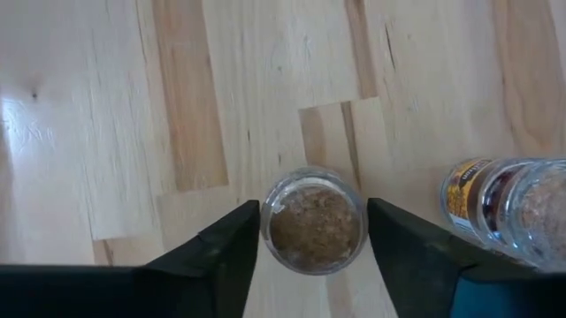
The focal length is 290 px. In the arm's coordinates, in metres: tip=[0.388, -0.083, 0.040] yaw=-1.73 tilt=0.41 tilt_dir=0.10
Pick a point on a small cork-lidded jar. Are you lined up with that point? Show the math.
Small cork-lidded jar: at (313, 208)
Going straight down, the gripper lands at: (311, 211)
Gap right in the image ≈ 0.002 m
Gap up in the image ≈ 0.001 m
Image right, in the arm's axes = (cos(yaw), sin(yaw)) = (cos(-1.73), sin(-1.73)) = (-0.159, -0.987)
Image up, in the arm's axes = (-sin(yaw), cos(yaw)) = (0.987, -0.159)
Move = gap right * image right + gap up * image up = 0.002 * (-0.159, -0.987) + 0.001 * (0.987, -0.159) = (0.001, -0.002) m
Target = tip + move = (0.388, -0.083) + (0.001, -0.002) = (0.389, -0.085) m
Distance to move = sqrt(0.001^2 + (-0.002)^2) = 0.002 m
Lined up (within 0.02 m)? 0.002 < 0.02, so yes
